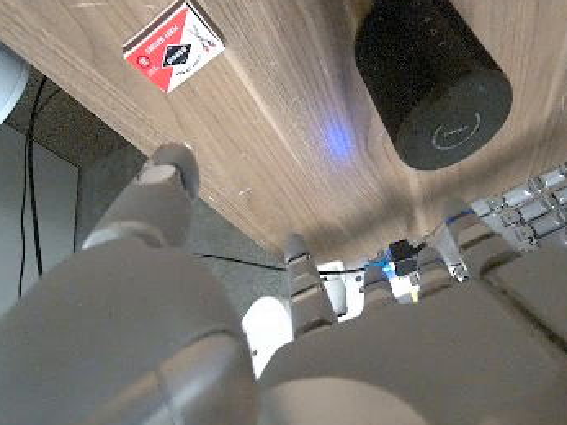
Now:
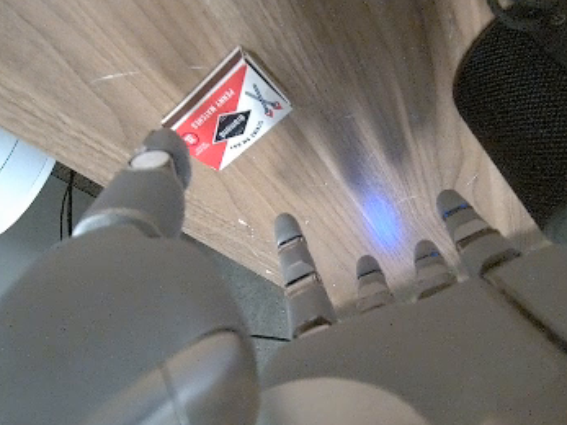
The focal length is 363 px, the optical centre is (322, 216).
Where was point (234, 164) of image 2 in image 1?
[179, 89]
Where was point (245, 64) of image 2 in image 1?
[187, 7]
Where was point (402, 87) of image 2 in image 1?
[314, 44]
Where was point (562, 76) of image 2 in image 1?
[409, 41]
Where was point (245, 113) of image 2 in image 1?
[187, 46]
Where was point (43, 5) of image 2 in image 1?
out of view
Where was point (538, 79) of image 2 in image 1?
[396, 43]
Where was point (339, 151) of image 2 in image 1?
[266, 92]
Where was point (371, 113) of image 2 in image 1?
[291, 63]
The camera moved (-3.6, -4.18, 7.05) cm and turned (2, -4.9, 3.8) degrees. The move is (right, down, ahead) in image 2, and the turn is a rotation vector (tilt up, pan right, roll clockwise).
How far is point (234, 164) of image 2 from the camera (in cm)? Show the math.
In image 1: (179, 89)
Lens distortion: small, but non-square pixels can throw off triangulation
Depth by eye ≈ 21.4 cm
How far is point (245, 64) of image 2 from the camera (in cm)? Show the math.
In image 1: (187, 7)
Lens distortion: small, but non-square pixels can throw off triangulation
Depth by eye ≈ 15.8 cm
